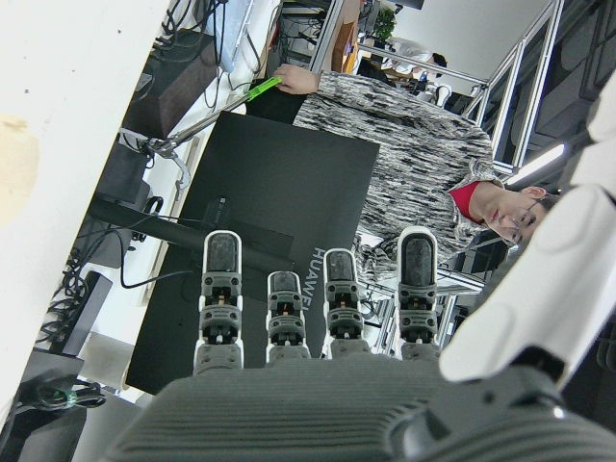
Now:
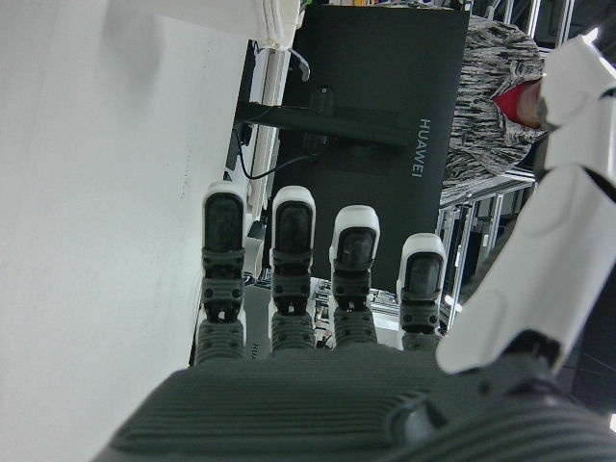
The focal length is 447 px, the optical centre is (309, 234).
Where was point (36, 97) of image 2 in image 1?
out of view
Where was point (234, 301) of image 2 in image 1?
moved
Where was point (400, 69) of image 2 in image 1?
[303, 192]
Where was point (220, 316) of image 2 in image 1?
moved
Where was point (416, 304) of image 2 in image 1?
moved
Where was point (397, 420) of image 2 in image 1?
on the gripper
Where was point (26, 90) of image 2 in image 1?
out of view
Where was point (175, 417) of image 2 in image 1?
on the gripper
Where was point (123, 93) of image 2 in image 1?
out of view
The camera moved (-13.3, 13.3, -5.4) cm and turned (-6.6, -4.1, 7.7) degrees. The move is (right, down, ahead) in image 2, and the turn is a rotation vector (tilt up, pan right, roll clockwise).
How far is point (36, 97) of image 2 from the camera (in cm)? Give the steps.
Same point in image 1: out of view, so can't triangulate
Estimated depth ≈ 25.3 cm
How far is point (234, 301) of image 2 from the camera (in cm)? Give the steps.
Same point in image 1: it moved, so can't triangulate
Estimated depth ≈ 17.9 cm
